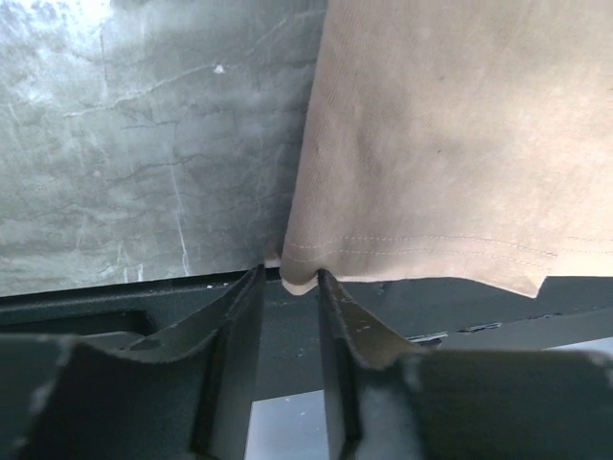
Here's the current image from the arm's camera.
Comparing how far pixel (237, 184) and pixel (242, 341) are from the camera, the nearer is pixel (242, 341).
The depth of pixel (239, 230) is 5.2 inches.
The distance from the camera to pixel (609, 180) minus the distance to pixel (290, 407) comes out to -4.6 inches.
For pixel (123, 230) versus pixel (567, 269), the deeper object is pixel (567, 269).
